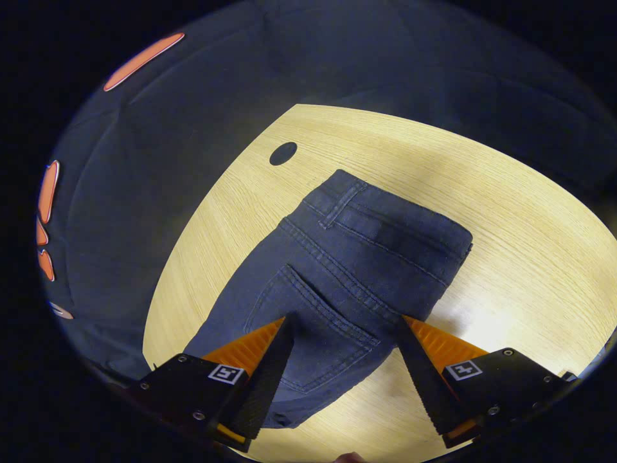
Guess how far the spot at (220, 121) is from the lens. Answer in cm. The spot at (220, 121) sits about 33.9 cm away.
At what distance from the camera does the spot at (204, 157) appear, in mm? It's 373 mm away.
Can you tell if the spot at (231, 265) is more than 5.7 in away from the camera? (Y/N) Y
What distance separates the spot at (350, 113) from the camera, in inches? Roughly 12.1 in from the viewpoint.
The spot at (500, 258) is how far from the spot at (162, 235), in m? The distance is about 0.591 m.
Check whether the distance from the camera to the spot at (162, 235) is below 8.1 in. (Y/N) N
